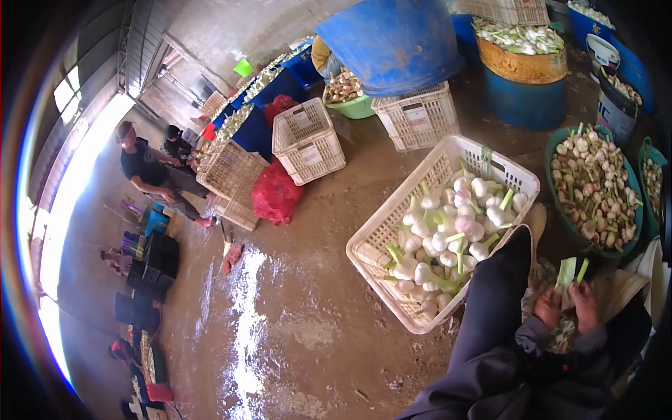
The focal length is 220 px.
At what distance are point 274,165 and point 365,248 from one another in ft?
2.909

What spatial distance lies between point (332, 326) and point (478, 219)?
27.80 inches

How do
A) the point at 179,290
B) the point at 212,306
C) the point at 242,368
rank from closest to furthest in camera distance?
the point at 242,368 < the point at 212,306 < the point at 179,290

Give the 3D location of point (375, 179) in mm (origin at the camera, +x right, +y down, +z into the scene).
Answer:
(128, -169, 1079)

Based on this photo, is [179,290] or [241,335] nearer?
[241,335]

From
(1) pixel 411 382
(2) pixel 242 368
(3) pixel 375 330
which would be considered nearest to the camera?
(1) pixel 411 382

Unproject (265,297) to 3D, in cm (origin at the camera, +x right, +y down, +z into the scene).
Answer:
(-48.1, 47.7, 108.2)

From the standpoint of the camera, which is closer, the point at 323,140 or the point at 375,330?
the point at 375,330

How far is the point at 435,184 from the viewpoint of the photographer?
0.681 m

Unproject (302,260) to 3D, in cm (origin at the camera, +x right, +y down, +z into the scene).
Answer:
(-24.7, 24.3, 106.5)

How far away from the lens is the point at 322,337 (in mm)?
820

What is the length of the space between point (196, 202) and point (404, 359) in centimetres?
268.7

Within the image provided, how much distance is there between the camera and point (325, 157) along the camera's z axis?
44.66 inches

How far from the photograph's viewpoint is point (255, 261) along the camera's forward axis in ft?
4.072

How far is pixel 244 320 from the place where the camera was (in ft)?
3.509

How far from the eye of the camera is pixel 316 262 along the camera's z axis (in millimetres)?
1009

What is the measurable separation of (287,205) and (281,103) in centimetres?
96.2

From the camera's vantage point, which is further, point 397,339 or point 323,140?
point 323,140

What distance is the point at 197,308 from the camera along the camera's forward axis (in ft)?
4.723

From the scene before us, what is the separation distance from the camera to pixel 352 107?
1.206 m

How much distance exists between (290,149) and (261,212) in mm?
458

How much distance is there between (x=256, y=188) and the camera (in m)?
1.256

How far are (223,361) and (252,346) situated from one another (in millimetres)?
407
